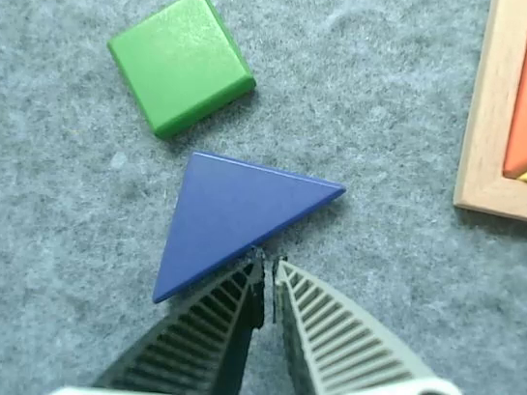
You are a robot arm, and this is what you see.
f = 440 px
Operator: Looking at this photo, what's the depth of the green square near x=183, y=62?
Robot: 13.4 cm
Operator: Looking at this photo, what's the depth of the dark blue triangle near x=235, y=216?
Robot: 12.7 cm
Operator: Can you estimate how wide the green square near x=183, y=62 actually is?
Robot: 3.5 cm
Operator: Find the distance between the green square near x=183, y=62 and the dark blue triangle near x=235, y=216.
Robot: 5.1 cm
